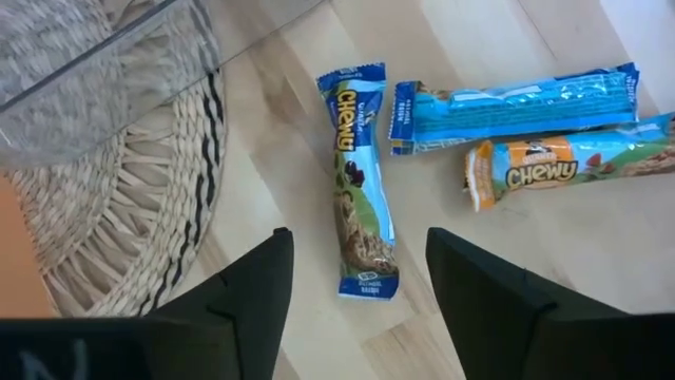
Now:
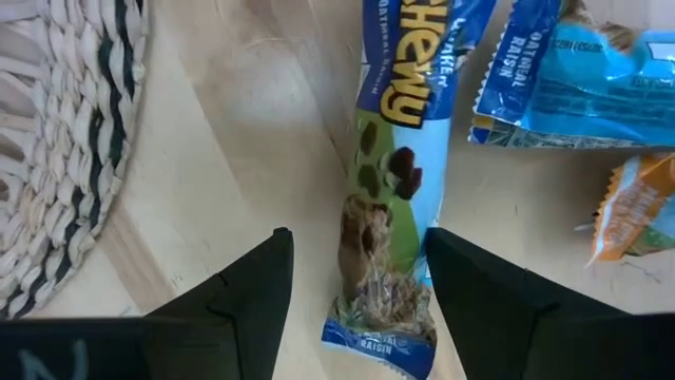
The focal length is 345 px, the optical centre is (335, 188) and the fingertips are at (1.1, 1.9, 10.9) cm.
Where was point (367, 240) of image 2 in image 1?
[344, 211]
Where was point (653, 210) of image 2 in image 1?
[490, 169]
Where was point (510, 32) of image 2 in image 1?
[398, 101]
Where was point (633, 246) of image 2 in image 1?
[495, 194]
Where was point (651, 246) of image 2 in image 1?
[500, 190]
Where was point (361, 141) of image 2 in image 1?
[334, 164]
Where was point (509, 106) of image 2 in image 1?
[405, 133]
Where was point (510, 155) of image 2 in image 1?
[419, 160]
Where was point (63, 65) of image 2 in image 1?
[184, 156]
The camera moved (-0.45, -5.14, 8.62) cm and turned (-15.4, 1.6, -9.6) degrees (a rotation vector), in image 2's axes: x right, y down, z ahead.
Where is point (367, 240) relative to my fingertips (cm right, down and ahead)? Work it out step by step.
Match in image 1: (344, 211)
Lens distortion: small
Without the rotation = (344, 211) rotated by (15.4, -1.6, 9.6) degrees = (338, 118)
Disparity in y = 118 - 240 = -122 px
Pixels from centre = 118 - 188 = -70 px
Depth = (focal length × move down - pixels from centre × move ahead) / disparity = (345 × (-5.14) - (-70) × 8.62) / (-122) = (-1773.3 - (-603.4)) / (-122) = -1169.9 / (-122) = 9.6 cm
Right of the camera = (x - centre x) × depth / focal length = (367 - 335) × 9.6 / 345 = 0.9 cm
Down from the camera = (y - centre y) × depth / focal length = (240 - 188) × 9.6 / 345 = 1.4 cm
From the fingertips = (right, down, depth) - fingertips = (0.9, 1.4, 9.6) - (1.1, 1.9, 10.9) = (-0.2, -0.5, -1.3) cm
Would closing now pinch that exact spot? yes
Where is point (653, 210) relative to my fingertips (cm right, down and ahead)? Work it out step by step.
Match in image 1: (490, 169)
Lens distortion: small
Without the rotation = (490, 169) rotated by (15.4, -1.6, 9.6) degrees = (494, 100)
Disparity in x = 494 - 653 = -159 px
Pixels from centre = 494 - 335 = 159 px
Depth = (focal length × move right - pixels from centre × move ahead) / disparity = (345 × (-0.45) - 159 × 8.62) / (-159) = (-155.25 - 1370.58) / (-159) = -1525.83 / (-159) = 9.6 cm
Right of the camera = (x - centre x) × depth / focal length = (653 - 335) × 9.6 / 345 = 8.8 cm
Down from the camera = (y - centre y) × depth / focal length = (210 - 188) × 9.6 / 345 = 0.6 cm
From the fingertips = (right, down, depth) - fingertips = (8.8, 0.6, 9.6) - (1.1, 1.9, 10.9) = (7.7, -1.3, -1.3) cm
Would closing now pinch that exact spot? no
